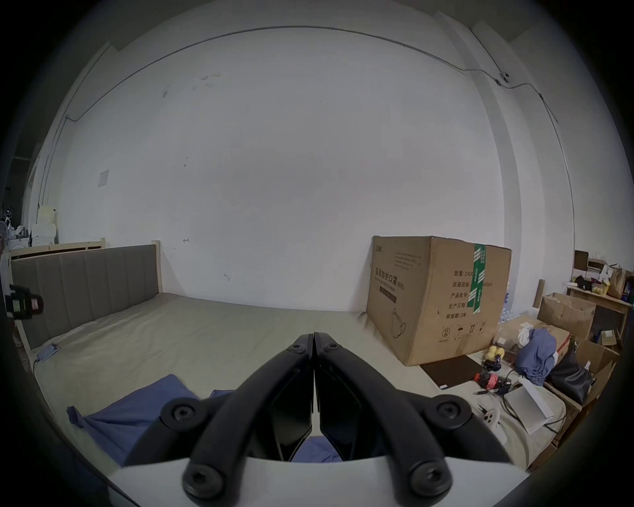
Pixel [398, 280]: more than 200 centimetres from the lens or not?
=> no
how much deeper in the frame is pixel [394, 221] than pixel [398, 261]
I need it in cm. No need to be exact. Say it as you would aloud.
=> thirty-seven centimetres
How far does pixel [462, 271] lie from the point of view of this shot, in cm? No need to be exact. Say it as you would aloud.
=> fifty-six centimetres
